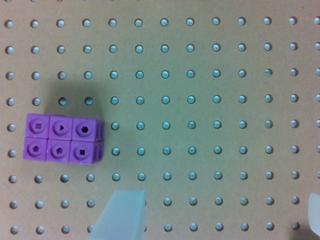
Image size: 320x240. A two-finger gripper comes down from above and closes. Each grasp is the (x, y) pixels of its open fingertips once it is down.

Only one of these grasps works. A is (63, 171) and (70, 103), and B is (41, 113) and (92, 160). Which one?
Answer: A

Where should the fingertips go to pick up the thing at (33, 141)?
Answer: [[66, 169], [71, 104]]

